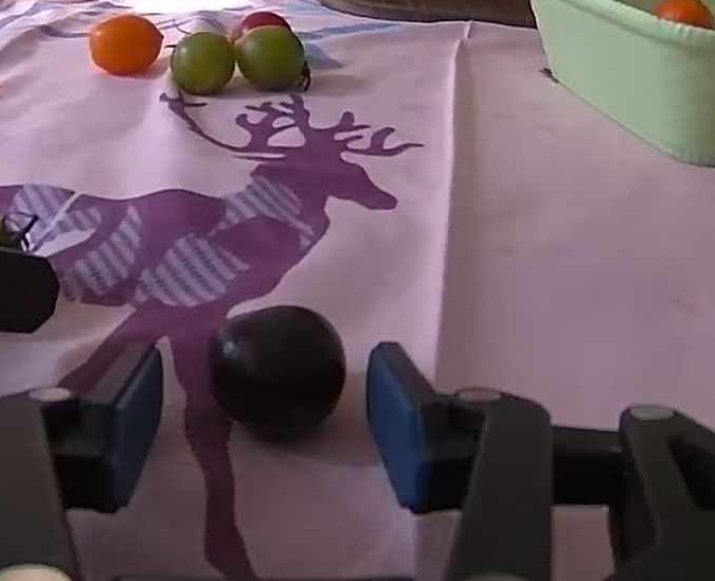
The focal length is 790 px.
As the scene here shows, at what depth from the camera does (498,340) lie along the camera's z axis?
0.193 meters

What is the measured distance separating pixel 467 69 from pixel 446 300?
0.197m

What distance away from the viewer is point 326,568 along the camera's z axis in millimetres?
136

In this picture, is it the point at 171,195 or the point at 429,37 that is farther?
the point at 429,37

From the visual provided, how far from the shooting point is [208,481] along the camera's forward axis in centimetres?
15.2

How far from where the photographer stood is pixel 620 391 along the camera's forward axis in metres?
0.179

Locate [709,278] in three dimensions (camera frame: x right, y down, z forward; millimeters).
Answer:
(104, -1, 218)

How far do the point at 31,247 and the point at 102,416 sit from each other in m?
0.137

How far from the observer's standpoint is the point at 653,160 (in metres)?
0.287

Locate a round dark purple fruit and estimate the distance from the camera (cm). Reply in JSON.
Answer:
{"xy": [278, 386], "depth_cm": 15.4}

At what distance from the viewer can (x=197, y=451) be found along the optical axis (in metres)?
0.159

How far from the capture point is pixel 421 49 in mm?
394

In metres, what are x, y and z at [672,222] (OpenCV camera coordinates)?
(0.103, -0.019, 0.244)

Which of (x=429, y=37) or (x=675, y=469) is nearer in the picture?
(x=675, y=469)

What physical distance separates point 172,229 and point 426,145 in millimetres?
106

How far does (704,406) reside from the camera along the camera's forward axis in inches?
6.88

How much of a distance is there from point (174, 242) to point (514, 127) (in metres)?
0.150
